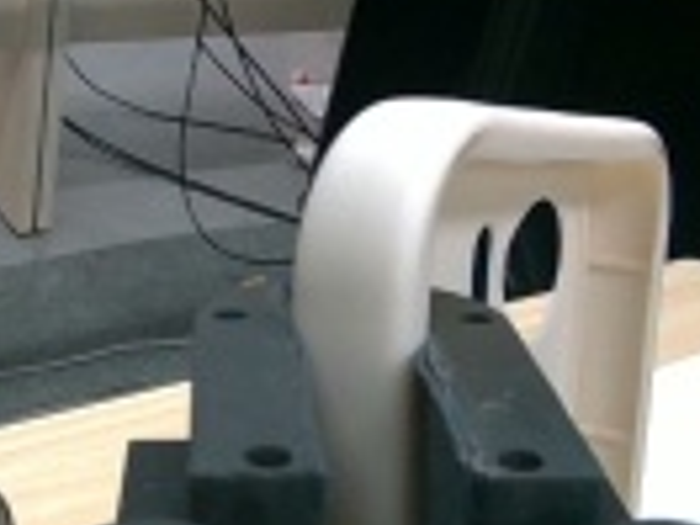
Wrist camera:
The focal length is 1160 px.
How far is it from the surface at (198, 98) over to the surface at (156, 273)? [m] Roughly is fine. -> 0.7
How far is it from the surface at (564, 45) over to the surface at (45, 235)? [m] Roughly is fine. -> 0.9
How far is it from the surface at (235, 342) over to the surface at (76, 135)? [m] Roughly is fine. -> 2.2
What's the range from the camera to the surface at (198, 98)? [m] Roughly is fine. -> 2.4
